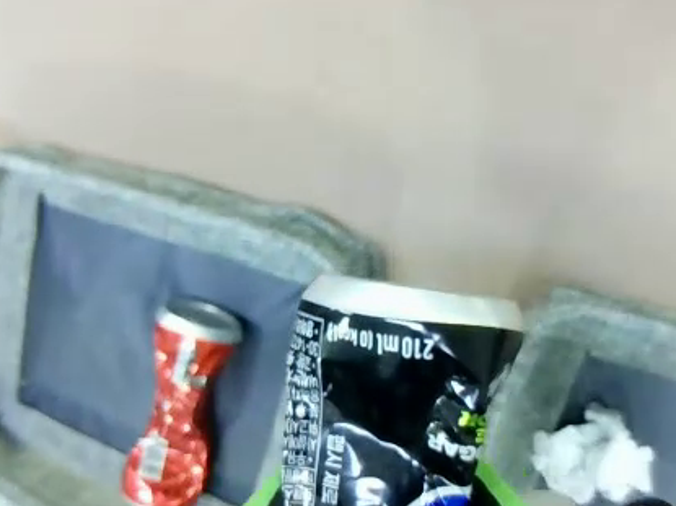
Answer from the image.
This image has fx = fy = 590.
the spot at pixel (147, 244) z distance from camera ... 36 cm
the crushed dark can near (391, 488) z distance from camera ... 11 cm
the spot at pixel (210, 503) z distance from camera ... 36 cm
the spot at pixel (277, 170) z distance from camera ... 34 cm
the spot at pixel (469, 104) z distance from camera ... 31 cm
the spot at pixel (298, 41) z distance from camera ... 34 cm
